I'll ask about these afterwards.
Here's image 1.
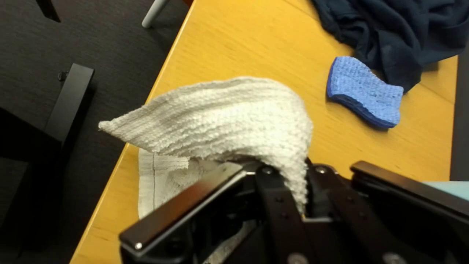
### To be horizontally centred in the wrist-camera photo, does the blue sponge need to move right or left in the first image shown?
left

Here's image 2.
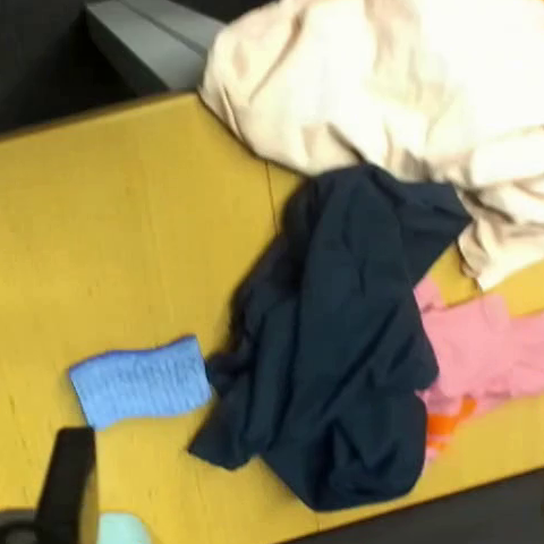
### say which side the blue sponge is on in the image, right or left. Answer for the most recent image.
left

